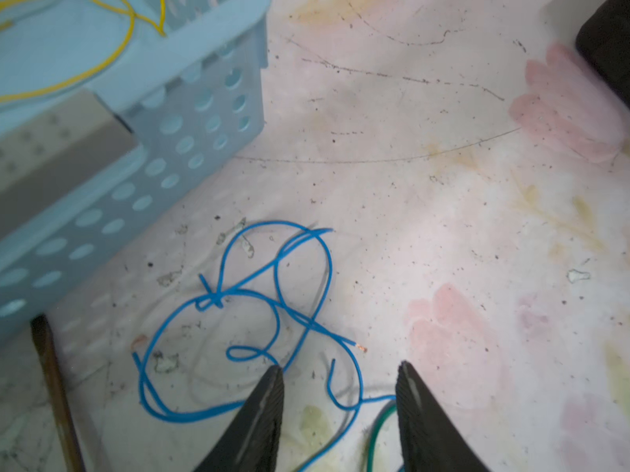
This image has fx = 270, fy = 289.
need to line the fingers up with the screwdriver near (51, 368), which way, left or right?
Left.
